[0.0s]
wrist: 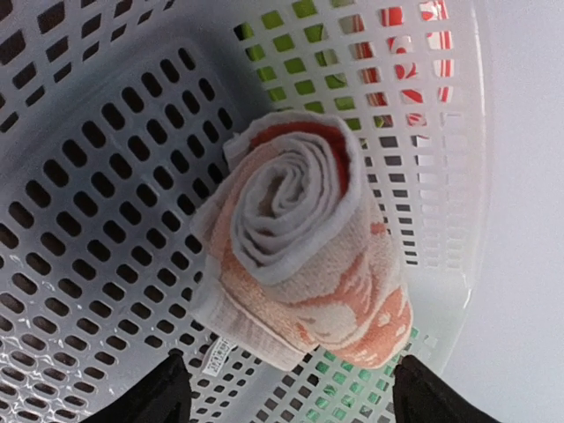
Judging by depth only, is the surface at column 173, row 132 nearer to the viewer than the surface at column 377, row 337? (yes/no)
yes
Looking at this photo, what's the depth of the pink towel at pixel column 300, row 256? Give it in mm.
Maybe 89 mm.
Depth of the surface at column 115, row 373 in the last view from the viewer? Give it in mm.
I'd say 107 mm.
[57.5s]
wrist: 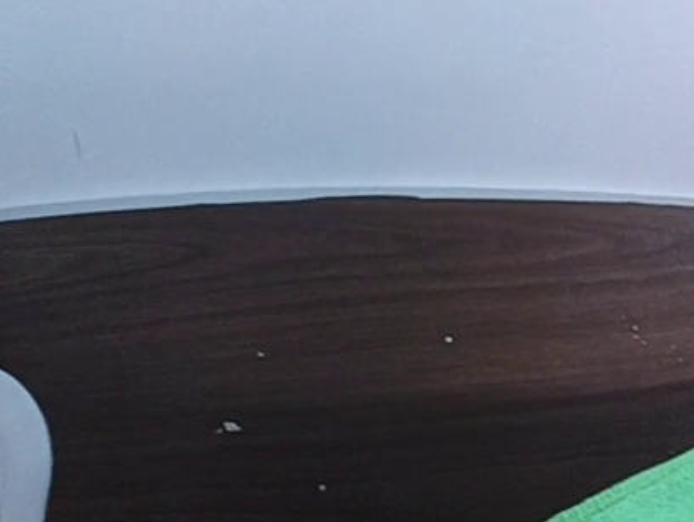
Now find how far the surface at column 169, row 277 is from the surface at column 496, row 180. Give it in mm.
That's roughly 275 mm.
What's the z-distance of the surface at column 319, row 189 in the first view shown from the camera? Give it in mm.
I'd say 93 mm.
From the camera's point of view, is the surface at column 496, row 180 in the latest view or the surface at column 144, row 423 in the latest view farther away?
The surface at column 496, row 180 in the latest view is deeper.
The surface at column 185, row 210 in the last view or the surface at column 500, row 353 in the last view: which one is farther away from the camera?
the surface at column 185, row 210 in the last view
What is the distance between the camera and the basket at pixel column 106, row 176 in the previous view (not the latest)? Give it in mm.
About 92 mm from the camera.
